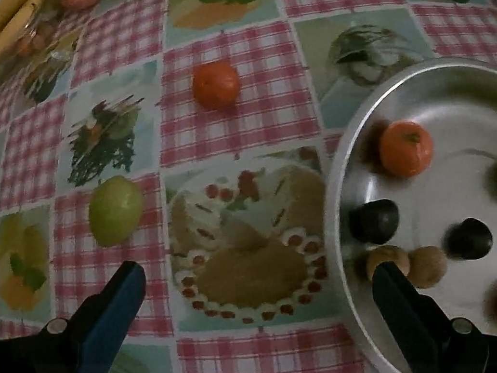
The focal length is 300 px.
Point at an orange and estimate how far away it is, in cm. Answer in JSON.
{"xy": [215, 85], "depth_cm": 19.9}
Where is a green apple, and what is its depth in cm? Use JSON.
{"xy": [115, 210], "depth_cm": 18.2}
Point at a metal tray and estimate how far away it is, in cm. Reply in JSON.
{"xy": [470, 77], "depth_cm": 16.6}
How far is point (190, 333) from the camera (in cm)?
17.8
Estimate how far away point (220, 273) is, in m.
0.19
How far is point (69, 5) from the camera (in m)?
0.30
